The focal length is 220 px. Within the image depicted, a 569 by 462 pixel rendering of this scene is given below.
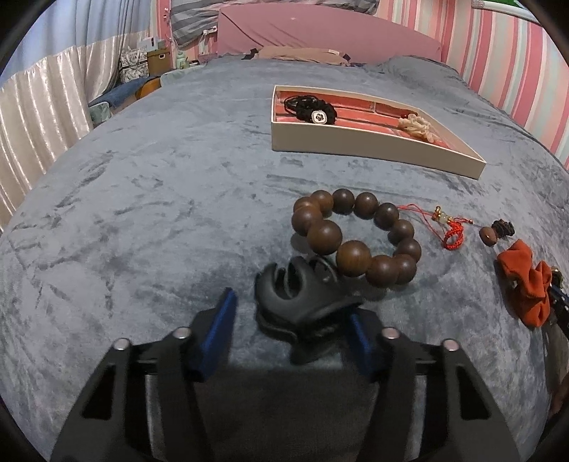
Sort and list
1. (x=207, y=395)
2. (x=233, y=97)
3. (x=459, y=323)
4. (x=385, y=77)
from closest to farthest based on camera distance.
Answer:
(x=207, y=395)
(x=459, y=323)
(x=233, y=97)
(x=385, y=77)

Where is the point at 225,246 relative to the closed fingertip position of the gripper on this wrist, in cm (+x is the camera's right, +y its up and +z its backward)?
(-4.0, 2.6, -1.2)

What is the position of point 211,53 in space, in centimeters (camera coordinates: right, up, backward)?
(-63.9, 156.2, -134.1)

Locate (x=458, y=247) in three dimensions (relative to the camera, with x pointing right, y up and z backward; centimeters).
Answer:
(14.9, -1.2, -14.6)

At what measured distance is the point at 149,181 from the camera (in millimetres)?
187

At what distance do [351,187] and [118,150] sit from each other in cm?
32.0

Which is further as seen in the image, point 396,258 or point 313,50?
point 313,50

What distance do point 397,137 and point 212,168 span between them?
8.01 inches

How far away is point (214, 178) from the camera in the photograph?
7.54 inches

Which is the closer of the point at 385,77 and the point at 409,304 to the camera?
the point at 409,304

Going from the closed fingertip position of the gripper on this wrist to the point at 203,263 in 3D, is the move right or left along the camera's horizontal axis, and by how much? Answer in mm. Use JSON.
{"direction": "left", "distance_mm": 52}

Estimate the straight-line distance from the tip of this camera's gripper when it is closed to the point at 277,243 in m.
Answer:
0.033

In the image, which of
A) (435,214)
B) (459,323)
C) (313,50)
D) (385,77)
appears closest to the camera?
(459,323)

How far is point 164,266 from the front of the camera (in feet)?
0.421

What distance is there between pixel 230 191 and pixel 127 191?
112mm

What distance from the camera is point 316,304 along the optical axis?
0.294 feet

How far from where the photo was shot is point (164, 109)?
35.7 cm

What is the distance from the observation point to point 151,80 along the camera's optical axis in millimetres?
1219

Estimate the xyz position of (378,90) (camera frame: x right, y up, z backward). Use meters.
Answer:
(0.325, 0.498, -0.596)

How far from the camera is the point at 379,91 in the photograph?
589mm

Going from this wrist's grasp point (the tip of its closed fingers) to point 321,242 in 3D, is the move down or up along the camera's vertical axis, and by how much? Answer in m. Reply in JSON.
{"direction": "up", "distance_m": 0.030}

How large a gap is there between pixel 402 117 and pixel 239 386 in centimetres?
51.6

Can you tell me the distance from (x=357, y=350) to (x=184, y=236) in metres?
0.131

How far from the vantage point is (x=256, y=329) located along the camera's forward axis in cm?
10.9

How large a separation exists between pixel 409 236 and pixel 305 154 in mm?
140

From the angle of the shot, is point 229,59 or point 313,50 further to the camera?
point 313,50

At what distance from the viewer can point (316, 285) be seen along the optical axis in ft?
0.314
